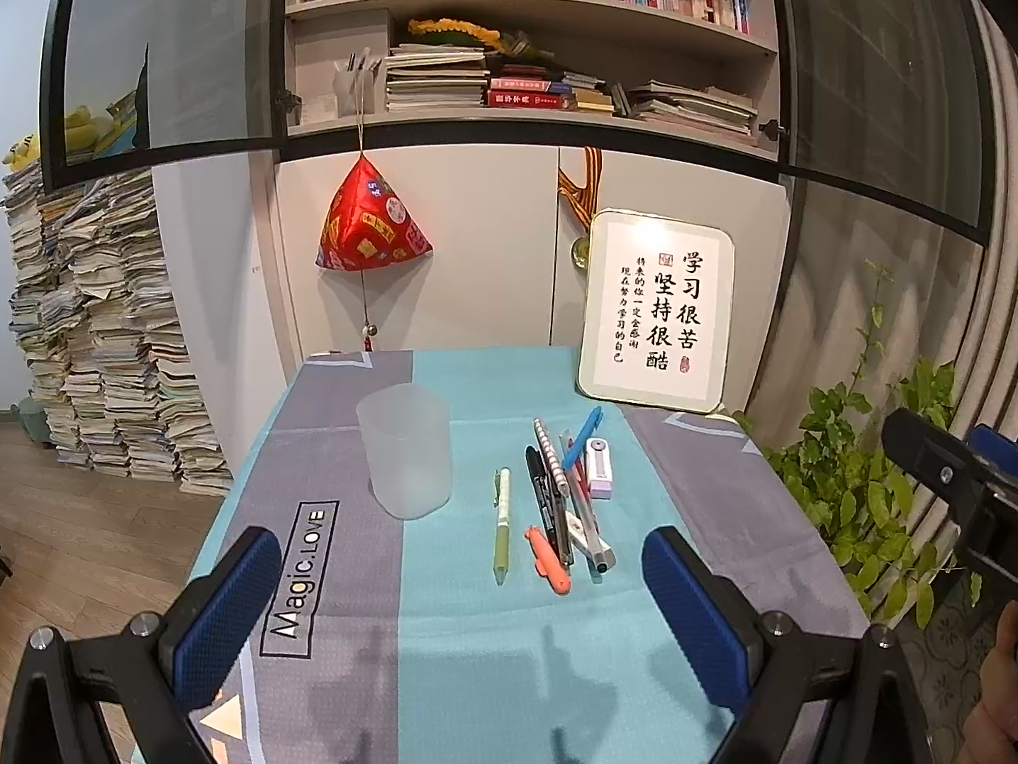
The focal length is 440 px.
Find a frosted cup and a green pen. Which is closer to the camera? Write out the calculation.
Frosted cup: at (420, 440), depth ≈ 32.9 cm
Green pen: at (499, 476), depth ≈ 40.7 cm
Depths: 32.9 < 40.7
Closer: frosted cup
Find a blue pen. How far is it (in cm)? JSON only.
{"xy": [597, 412], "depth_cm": 48.2}
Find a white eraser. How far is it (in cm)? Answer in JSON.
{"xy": [597, 457], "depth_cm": 41.2}
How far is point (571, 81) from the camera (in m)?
0.725
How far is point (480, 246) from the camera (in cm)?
75.4
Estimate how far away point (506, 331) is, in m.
0.849
